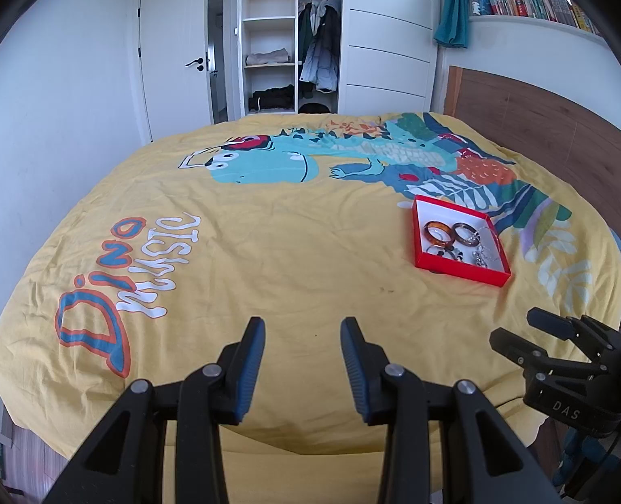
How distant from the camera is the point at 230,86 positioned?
166.3cm

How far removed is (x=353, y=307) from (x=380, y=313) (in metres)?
0.039

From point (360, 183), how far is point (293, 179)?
17.6cm

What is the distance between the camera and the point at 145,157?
86.1 cm

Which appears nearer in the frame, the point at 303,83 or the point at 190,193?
the point at 190,193

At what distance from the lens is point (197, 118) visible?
1674 mm

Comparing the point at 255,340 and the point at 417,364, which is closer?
the point at 255,340

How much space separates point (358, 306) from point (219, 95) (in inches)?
81.65

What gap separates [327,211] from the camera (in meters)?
0.530

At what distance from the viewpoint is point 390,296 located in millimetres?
362

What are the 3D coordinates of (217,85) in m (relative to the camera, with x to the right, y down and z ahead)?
(-0.742, -1.358, 1.578)

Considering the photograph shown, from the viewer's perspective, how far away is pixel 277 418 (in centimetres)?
22.0

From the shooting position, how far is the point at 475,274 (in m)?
0.382

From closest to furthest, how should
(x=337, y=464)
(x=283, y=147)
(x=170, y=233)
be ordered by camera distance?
1. (x=337, y=464)
2. (x=170, y=233)
3. (x=283, y=147)

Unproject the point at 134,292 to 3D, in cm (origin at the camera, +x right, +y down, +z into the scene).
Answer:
(-28.6, 6.5, 32.6)

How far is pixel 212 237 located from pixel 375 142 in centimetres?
76.7

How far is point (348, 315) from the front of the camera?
0.334 m

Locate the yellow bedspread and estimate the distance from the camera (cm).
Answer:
(307,249), 43.8 cm
